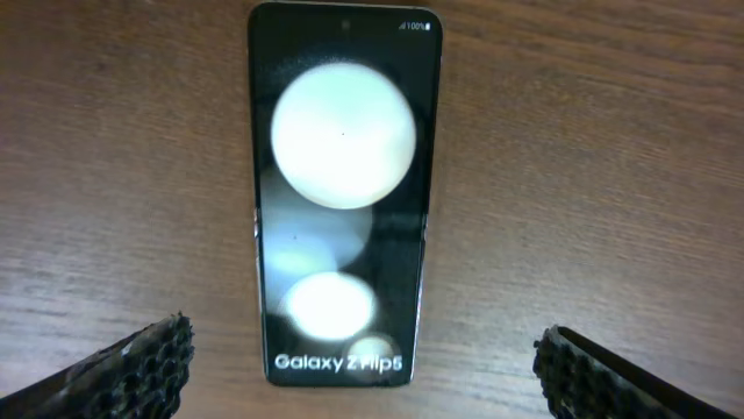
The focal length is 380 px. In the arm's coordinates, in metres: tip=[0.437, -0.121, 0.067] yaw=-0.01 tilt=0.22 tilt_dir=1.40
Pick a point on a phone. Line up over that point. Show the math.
Phone: at (344, 58)
Spot straight below the gripper: (365, 250)
Error right in the image ≈ -0.008 m
Error up in the image ≈ 0.077 m
Image right, in the arm's axes = (cos(yaw), sin(yaw)) = (cos(-0.01), sin(-0.01)) = (1.000, -0.010)
Image up, in the arm's axes = (-sin(yaw), cos(yaw)) = (0.010, 1.000)
Move = error right * image right + error up * image up = -0.008 * (1.000, -0.010) + 0.077 * (0.010, 1.000) = (-0.007, 0.077) m
Target = tip + move = (0.437, -0.121) + (-0.007, 0.077) = (0.430, -0.044) m
Distance to move = sqrt((-0.007)^2 + 0.077^2) = 0.077 m
Lined up before the move (within 0.02 m)? 0.077 >= 0.02, so no
